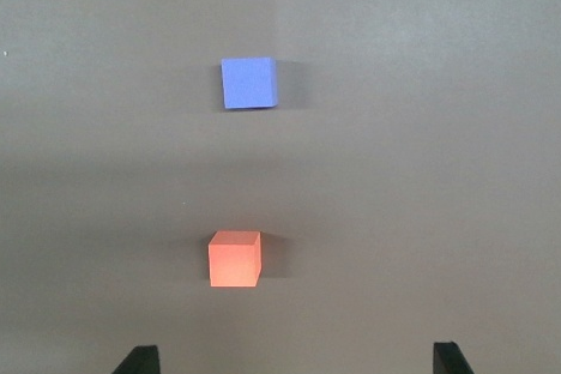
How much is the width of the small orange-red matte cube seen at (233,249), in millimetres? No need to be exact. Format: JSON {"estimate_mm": 68}
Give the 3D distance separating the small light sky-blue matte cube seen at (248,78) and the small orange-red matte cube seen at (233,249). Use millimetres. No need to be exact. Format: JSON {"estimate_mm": 224}
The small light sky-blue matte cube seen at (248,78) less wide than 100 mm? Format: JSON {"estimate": true}
